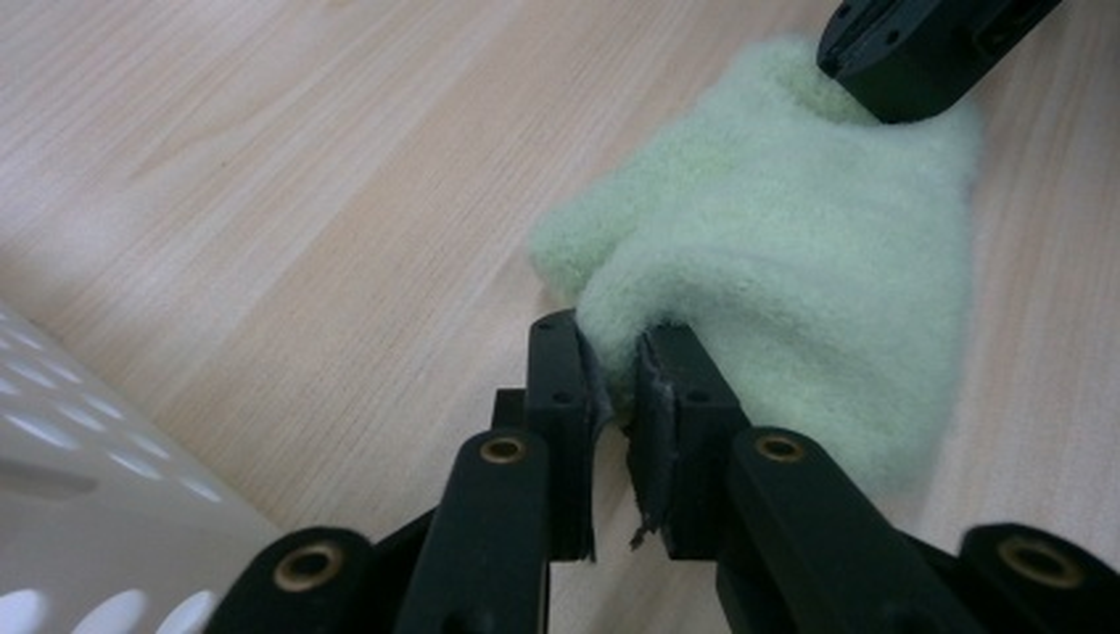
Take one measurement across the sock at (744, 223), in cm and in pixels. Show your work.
Physical size ≈ 6.5 cm
Edges: (619, 169), (968, 321)
Size in the image = √((968 − 619)² + (321 − 169)²) = 381 px
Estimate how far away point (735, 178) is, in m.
0.100
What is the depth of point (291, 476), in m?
0.122
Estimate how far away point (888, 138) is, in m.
0.105
